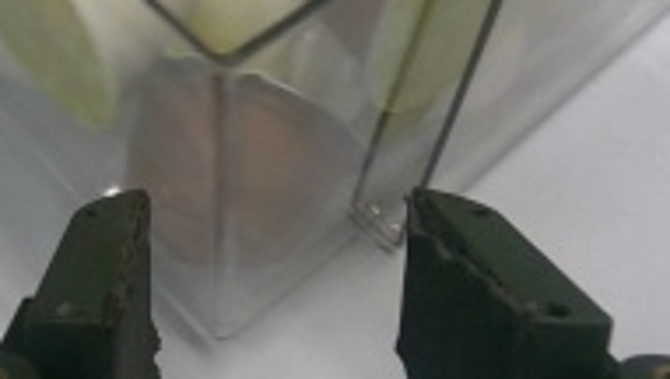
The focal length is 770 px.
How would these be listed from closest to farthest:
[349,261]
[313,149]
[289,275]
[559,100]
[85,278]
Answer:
[85,278] → [313,149] → [289,275] → [349,261] → [559,100]

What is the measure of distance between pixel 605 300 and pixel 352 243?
0.206ft

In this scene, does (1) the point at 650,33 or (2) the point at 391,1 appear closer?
(2) the point at 391,1

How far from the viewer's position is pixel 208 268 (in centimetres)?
14.0

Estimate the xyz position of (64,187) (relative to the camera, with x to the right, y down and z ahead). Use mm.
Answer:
(-72, -1, 195)

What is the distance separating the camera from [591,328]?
0.073 meters

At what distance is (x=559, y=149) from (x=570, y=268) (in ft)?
0.122

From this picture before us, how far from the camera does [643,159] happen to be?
22.4 centimetres

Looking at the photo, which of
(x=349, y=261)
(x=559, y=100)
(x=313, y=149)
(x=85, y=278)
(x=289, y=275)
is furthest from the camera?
(x=559, y=100)

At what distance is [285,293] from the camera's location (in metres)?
0.183

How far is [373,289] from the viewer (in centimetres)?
19.1

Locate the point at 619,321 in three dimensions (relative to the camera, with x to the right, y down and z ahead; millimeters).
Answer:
(67, 32, 196)

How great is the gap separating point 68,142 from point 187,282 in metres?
0.042

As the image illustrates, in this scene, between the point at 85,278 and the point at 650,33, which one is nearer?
the point at 85,278

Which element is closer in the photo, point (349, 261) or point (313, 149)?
point (313, 149)

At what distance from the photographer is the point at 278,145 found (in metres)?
0.102

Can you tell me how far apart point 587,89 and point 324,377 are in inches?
4.70

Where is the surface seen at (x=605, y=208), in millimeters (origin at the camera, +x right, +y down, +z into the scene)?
(70, 5, 214)

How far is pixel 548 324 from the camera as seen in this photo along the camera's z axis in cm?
7.2

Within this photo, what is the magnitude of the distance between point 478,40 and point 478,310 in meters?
0.076

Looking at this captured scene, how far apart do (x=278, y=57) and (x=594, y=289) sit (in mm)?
139

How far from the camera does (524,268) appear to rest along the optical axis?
8.0 cm

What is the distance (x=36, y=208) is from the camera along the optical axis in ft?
0.628
